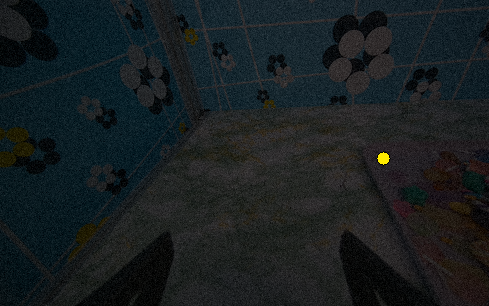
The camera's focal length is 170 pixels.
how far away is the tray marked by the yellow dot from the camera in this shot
27 centimetres
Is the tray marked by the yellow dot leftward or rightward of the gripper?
right
